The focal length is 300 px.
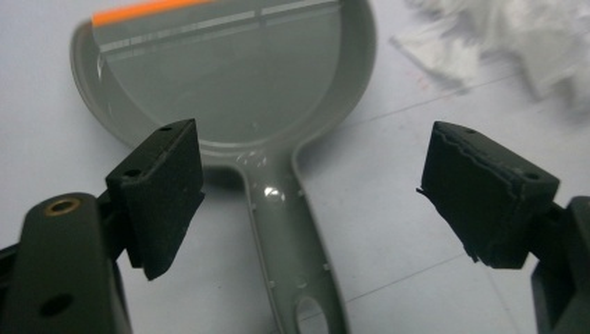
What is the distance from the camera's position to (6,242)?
161mm

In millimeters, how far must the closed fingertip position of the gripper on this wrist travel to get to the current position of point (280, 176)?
69

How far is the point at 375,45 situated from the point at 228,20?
103 mm

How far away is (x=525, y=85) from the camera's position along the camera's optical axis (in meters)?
0.201

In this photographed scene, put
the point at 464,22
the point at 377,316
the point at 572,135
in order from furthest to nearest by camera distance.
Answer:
the point at 464,22, the point at 572,135, the point at 377,316

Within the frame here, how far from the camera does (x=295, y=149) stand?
175mm

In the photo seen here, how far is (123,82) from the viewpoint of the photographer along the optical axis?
194 millimetres

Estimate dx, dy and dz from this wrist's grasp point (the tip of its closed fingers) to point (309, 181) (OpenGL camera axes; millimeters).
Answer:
(4, -13, -68)

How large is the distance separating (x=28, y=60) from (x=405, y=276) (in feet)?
0.882

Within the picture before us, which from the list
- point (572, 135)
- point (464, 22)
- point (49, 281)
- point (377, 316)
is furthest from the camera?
point (464, 22)

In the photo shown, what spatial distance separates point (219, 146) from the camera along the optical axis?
0.183 m

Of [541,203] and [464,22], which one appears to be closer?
[541,203]

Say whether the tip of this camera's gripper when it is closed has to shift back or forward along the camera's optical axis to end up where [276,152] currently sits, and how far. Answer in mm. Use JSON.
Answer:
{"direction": "forward", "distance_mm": 72}

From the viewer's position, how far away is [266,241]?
0.540ft

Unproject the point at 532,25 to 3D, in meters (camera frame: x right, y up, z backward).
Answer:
(0.146, 0.087, -0.185)

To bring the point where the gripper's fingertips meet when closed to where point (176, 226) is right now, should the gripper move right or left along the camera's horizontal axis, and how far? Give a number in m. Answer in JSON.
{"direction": "left", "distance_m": 0.038}

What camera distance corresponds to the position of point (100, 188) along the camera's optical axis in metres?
0.172

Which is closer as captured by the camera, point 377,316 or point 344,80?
point 377,316

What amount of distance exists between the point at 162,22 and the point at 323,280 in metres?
0.198

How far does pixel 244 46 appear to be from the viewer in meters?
0.205

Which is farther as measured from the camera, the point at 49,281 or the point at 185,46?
the point at 185,46

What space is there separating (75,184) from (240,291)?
0.369ft

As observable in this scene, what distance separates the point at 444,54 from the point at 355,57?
0.066 m

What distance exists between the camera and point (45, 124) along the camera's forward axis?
183mm

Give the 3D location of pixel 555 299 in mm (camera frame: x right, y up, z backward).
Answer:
(55, -28, -64)

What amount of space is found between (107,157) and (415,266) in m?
0.186

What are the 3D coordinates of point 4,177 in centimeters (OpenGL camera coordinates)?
(-16.6, -0.6, -17.2)
